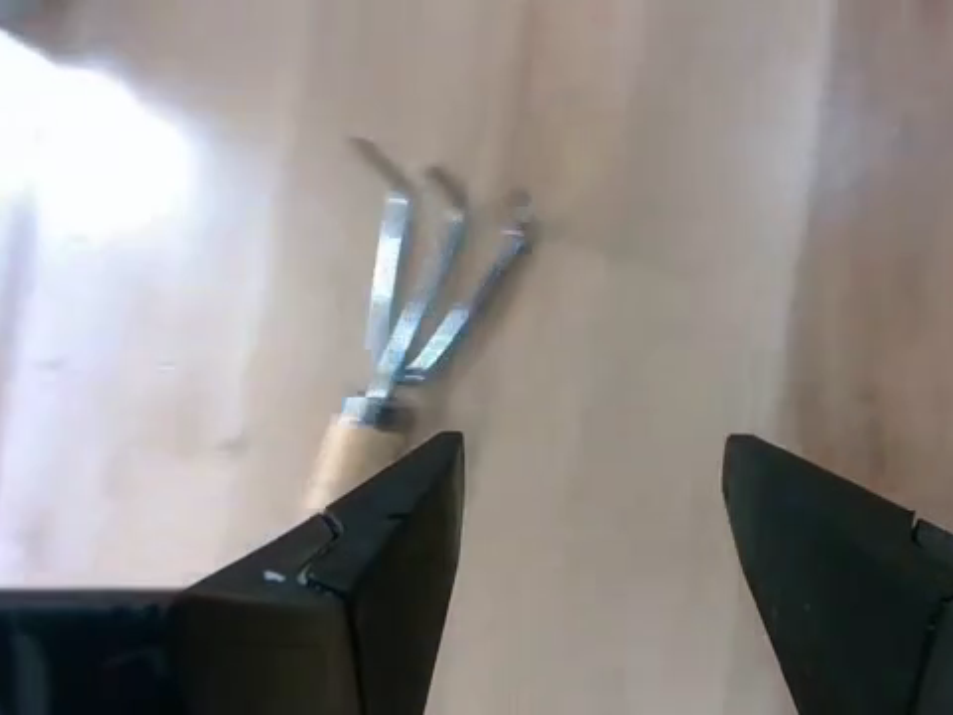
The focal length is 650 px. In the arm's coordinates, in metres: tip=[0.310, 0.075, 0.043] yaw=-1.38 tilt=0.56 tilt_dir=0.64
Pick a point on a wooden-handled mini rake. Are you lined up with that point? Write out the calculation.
Wooden-handled mini rake: at (390, 362)
Spot straight below the gripper: (626, 470)
Offset right in the image ≈ -0.059 m
Offset up in the image ≈ 0.028 m
Image right, in the arm's axes = (cos(yaw), sin(yaw)) = (cos(-1.38), sin(-1.38)) = (0.190, -0.982)
Image up, in the arm's axes = (-sin(yaw), cos(yaw)) = (0.982, 0.190)
Move = offset right × image right + offset up × image up = -0.059 × (0.190, -0.982) + 0.028 × (0.982, 0.190) = (0.016, 0.063) m
New position = tip + move = (0.310, 0.075) + (0.016, 0.063) = (0.326, 0.138) m
Length of the move = √(0.016² + 0.063²) = 0.065 m
Lined up (within 0.02 m)? 0.065 ≥ 0.02, so no
